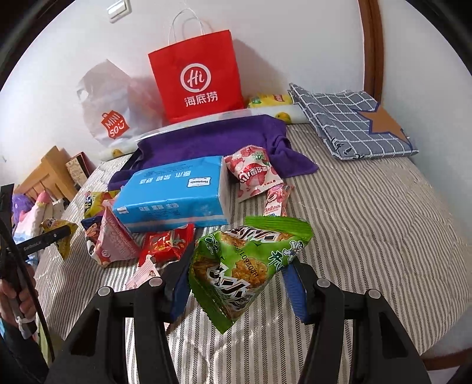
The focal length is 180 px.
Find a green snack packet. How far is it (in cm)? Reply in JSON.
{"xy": [233, 264], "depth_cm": 9.1}
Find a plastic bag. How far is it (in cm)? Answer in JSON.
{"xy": [120, 111], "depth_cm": 39.1}
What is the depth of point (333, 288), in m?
0.068
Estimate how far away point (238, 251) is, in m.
0.094
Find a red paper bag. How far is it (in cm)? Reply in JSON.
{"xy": [195, 71], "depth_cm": 37.0}
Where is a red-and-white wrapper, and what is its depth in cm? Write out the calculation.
Pixel: (250, 164)
Edges: (240, 149), (260, 193)
Apparent size = √((260 - 240)² + (193 - 149)²) = 48 px
Actual size ≈ 6.9 cm
Distance from the camera = focal length × actual size / apparent size = 180 × 6.9 / 48 = 25.9 cm
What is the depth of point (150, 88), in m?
0.467
